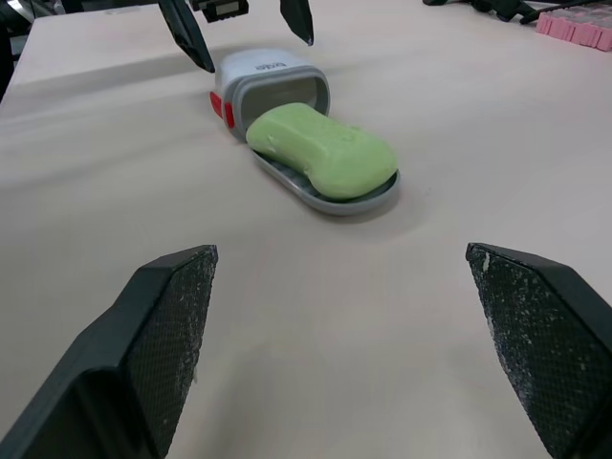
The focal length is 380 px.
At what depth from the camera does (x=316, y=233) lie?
0.183 m

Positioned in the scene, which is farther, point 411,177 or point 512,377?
point 411,177

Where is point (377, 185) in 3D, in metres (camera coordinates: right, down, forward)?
(0.036, -0.023, 0.192)

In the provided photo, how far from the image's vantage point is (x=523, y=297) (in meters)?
0.078

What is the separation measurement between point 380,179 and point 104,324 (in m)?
0.155

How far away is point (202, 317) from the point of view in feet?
0.306

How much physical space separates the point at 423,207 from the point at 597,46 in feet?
1.137

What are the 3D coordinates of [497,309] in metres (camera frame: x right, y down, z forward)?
(0.045, 0.019, 0.088)

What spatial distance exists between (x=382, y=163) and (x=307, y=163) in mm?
40

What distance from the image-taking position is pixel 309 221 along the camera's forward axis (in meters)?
0.191

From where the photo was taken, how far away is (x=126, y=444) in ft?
0.202

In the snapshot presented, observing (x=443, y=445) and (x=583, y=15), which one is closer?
(x=443, y=445)

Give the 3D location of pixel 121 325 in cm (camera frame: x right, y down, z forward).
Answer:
(-3.1, 1.6, 6.1)

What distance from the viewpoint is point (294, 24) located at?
316mm

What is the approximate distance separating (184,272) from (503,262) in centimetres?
7.2

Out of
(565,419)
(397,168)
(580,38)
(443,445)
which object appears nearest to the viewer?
(565,419)

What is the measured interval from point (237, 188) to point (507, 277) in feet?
0.533

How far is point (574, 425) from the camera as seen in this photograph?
2.46 inches

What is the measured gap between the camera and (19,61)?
45.3cm

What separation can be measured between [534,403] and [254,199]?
162 millimetres

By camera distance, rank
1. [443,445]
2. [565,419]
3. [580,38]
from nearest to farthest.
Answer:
1. [565,419]
2. [443,445]
3. [580,38]

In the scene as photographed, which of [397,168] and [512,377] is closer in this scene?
[512,377]

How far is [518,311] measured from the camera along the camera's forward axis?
0.259ft
